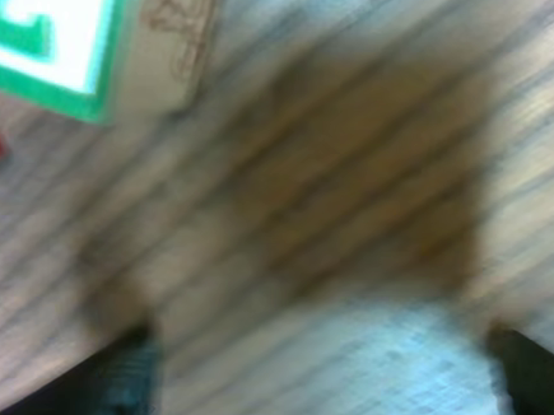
The gripper must shift which way to line up with the green-faced cube at (x=27, y=23), left or right?
=> left
For the green-faced cube at (x=27, y=23), give the up-or-down offset from the gripper's boresight in the wrist image. Report lengths in inches. Number only. Positive means up.
=> 2.7
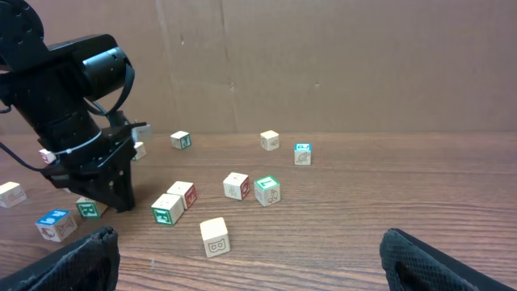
The gripper must shift which way to line up with the blue-faced cube at (x=56, y=225), left or right?
=> left
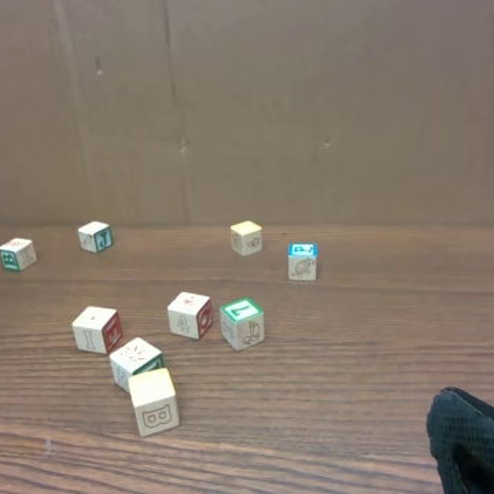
The gripper must shift which way to line up with the pale yellow cube at (x=153, y=390), left or right?
=> left
